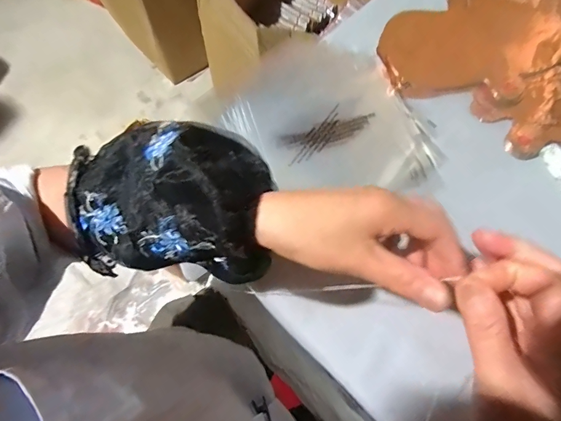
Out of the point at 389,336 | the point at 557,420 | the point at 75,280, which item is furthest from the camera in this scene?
the point at 75,280

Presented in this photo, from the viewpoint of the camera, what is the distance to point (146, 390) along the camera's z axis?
260mm

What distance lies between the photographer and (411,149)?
44.6cm

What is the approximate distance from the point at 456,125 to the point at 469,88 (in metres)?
0.06

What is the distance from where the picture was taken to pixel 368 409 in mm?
344

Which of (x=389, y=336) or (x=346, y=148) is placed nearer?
(x=389, y=336)

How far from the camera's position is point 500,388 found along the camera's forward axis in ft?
0.59

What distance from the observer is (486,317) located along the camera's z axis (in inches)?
7.45

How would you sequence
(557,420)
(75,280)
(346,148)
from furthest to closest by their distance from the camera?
(75,280)
(346,148)
(557,420)

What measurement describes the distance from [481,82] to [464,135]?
0.273 feet

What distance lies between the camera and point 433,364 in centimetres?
33.5

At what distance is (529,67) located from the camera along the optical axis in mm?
486

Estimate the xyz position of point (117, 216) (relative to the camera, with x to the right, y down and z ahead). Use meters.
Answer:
(-0.117, 0.005, 0.253)

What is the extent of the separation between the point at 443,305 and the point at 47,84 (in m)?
1.65

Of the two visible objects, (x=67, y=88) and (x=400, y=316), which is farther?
(x=67, y=88)

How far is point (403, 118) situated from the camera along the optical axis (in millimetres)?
467

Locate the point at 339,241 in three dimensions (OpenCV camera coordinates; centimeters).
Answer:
(3.6, 1.9, 21.2)

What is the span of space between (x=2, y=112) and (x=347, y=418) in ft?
5.03

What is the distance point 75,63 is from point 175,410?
1.57 m

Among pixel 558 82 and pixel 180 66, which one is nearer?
pixel 558 82

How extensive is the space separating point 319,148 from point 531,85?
1.006ft

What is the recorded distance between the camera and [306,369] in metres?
0.50

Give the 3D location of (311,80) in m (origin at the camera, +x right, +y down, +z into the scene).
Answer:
(0.042, -0.175, 0.472)
